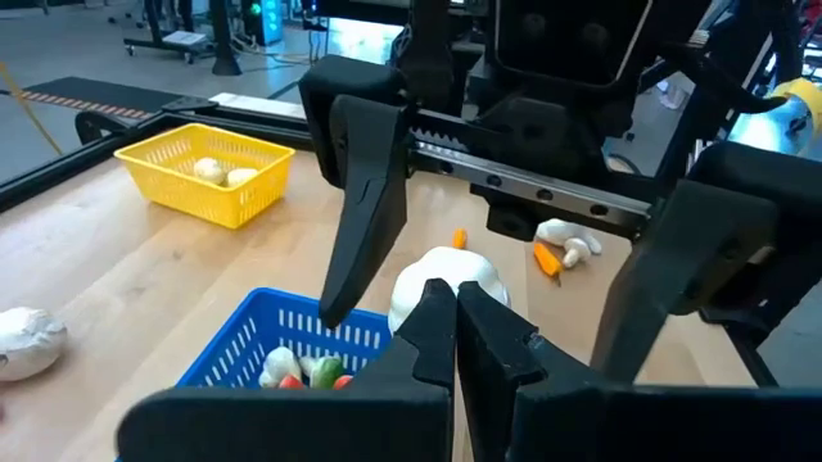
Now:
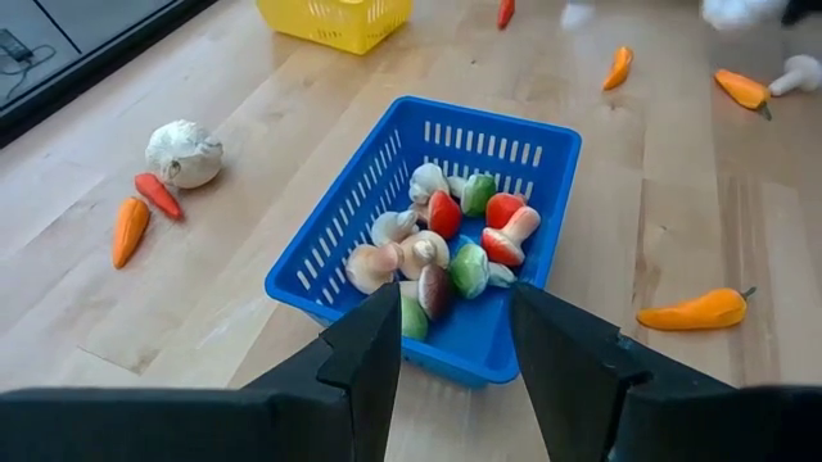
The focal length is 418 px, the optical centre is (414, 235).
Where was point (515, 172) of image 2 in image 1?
[360, 352]
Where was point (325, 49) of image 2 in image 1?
[199, 221]
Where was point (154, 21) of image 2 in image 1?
[14, 186]
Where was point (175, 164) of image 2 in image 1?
[2, 358]
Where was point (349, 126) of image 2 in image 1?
[213, 302]
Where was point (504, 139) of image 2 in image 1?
[347, 326]
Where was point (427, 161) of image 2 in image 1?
[282, 342]
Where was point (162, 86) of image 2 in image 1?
[7, 257]
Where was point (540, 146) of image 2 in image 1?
[378, 333]
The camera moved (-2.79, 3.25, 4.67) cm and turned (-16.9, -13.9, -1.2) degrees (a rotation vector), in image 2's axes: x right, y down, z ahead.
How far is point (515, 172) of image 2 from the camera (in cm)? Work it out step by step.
Match in image 1: (360, 352)
Lens distortion: small
Corrected for the turn = (360, 352) rotated by (16.9, 13.9, 1.2) degrees = (462, 225)
Shift in x = 462 - 515 = -53 px
Pixels from centre = 462 - 414 = 48 px
Depth = (focal length × move right - pixels from centre × move ahead) / shift = (418 × (-2.79) - 48 × 4.67) / (-53) = (-1166.22 - 224.16) / (-53) = -1390.38 / (-53) = 26.2 cm
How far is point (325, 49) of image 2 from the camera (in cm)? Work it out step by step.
Match in image 1: (199, 221)
Lens distortion: small
Corrected for the turn = (199, 221) rotated by (16.9, 13.9, 1.2) degrees = (309, 96)
Shift in y = 96 - 49 = 47 px
Pixels from centre = 96 - 235 = -139 px
Depth = (focal length × move down - pixels from centre × move ahead) / shift = (418 × 3.25 - (-139) × 4.67) / 47 = (1358.5 - (-649.13)) / 47 = 2007.63 / 47 = 42.7 cm
